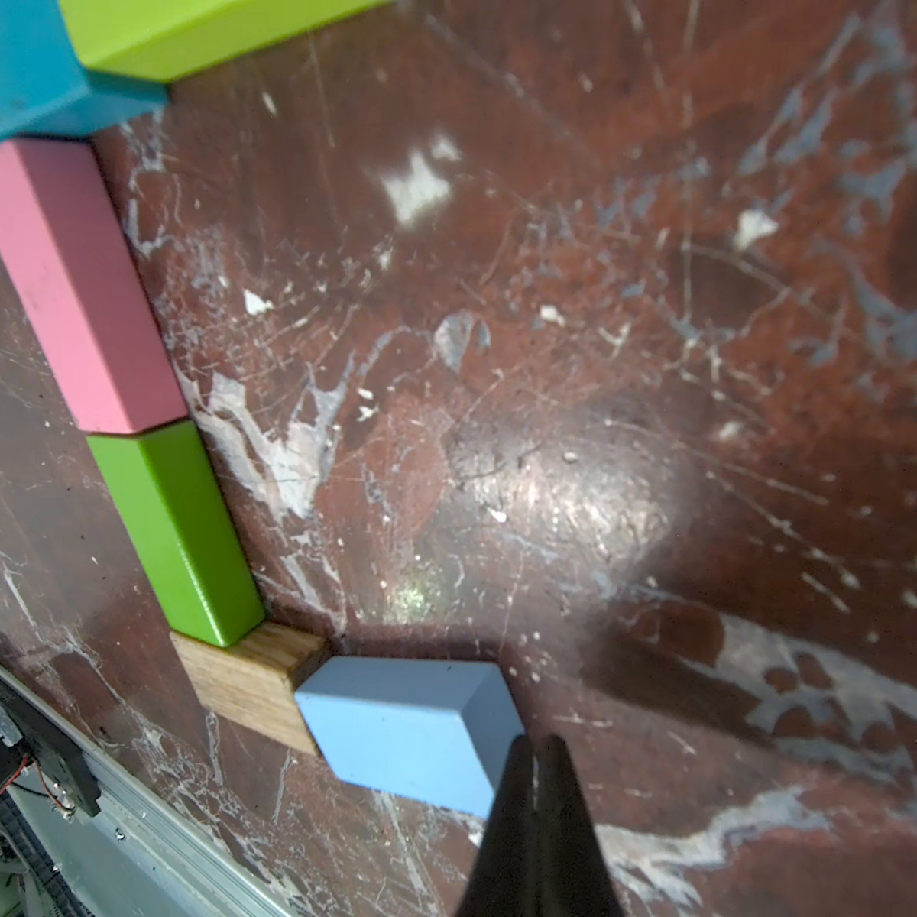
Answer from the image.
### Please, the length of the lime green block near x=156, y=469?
60 mm

